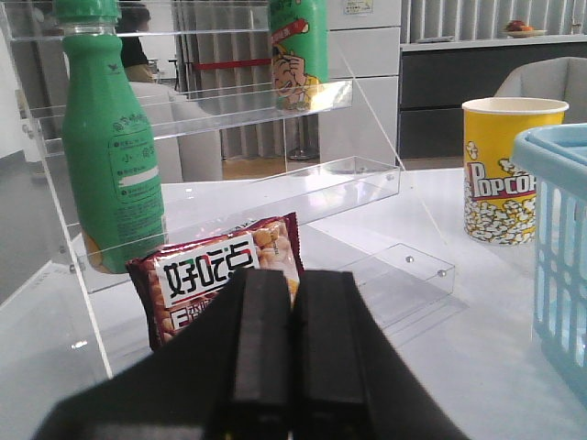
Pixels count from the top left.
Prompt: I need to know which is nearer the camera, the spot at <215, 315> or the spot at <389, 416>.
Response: spot at <389, 416>

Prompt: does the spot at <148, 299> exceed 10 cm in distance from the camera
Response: yep

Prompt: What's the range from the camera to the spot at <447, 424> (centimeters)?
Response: 6.6

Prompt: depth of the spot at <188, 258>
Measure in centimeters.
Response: 33.6

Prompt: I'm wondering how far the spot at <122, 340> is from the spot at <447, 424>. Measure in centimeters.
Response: 43.7

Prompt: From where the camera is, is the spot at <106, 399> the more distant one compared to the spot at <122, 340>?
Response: nope

